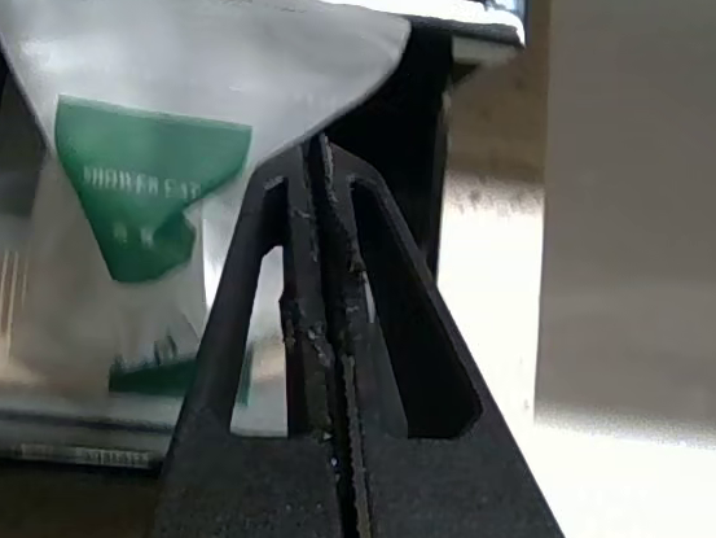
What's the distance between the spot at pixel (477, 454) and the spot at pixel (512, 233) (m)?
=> Around 0.149 meters
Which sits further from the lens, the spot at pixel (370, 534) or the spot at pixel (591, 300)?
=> The spot at pixel (591, 300)
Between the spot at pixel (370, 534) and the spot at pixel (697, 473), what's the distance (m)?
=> Around 0.345 meters
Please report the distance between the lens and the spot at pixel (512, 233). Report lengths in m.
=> Around 0.228 meters
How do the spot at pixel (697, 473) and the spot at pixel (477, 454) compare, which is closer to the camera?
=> The spot at pixel (477, 454)
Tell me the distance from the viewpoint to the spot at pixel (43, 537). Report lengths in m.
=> Around 0.184 meters
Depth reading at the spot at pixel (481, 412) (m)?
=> Around 0.089 meters
